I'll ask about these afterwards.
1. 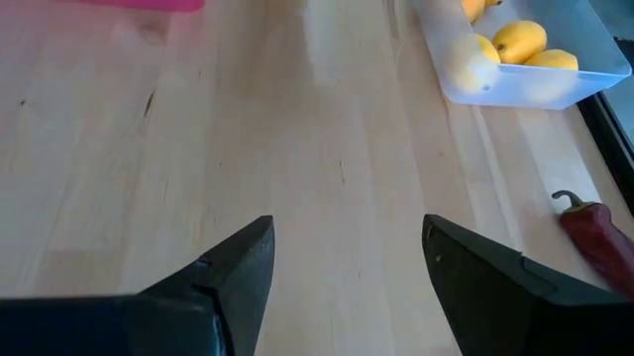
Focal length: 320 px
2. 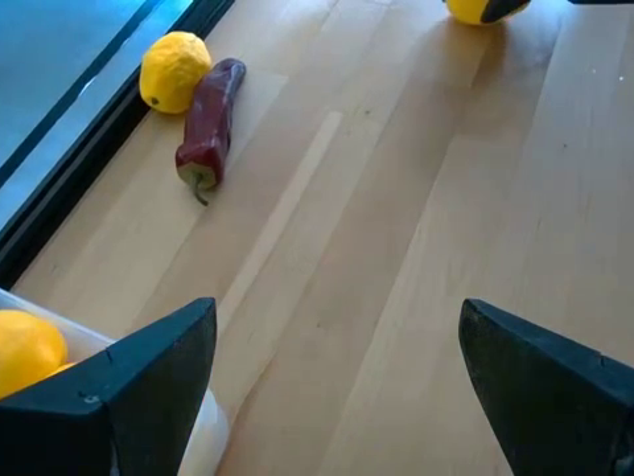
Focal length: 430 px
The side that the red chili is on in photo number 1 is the right.
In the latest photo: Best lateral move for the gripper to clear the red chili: right.
